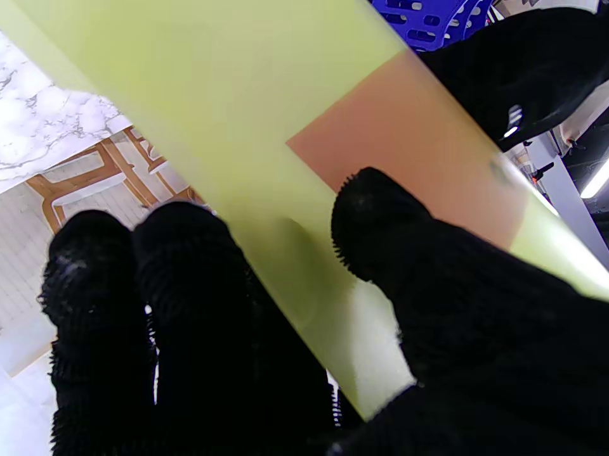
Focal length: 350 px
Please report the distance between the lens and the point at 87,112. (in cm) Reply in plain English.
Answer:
That's 35 centimetres.
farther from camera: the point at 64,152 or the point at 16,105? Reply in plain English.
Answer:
the point at 64,152
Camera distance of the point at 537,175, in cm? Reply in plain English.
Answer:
About 117 centimetres from the camera.
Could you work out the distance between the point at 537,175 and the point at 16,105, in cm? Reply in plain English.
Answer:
Estimated: 135 centimetres.
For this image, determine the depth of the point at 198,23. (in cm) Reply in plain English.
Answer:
Looks like 13 centimetres.
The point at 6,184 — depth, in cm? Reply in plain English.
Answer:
It's 37 centimetres away.
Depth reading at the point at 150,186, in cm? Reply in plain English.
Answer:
The camera is 63 centimetres from the point at 150,186.
